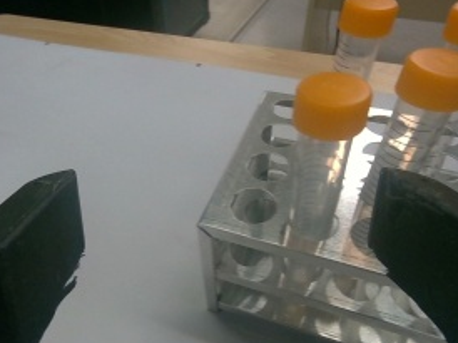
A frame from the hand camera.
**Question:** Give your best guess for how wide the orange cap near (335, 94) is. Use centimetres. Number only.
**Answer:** 1.9

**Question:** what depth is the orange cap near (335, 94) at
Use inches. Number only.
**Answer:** 3.9

